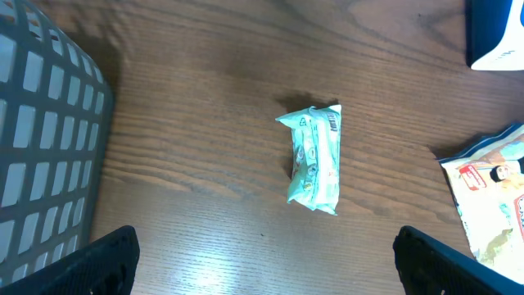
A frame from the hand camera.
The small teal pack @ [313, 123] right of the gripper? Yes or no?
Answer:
yes
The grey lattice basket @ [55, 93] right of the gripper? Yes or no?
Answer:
no
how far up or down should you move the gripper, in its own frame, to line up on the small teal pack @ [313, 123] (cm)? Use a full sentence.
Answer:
The TCP, moving up or down in the gripper frame to center on the small teal pack @ [313, 123], needs to go 2.8 centimetres down.
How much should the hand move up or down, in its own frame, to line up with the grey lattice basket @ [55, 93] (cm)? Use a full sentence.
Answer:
The TCP, moving up or down in the gripper's own frame to center on the grey lattice basket @ [55, 93], needs to go 2.3 centimetres up.
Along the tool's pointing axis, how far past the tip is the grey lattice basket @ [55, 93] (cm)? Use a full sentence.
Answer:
The grey lattice basket @ [55, 93] lies ahead of the gripper tips, along the gripper axis, by 12.1 centimetres.
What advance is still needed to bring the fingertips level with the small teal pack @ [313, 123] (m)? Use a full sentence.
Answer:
The gripper's remaining advance to be level with the small teal pack @ [313, 123] is 0.193 metres.
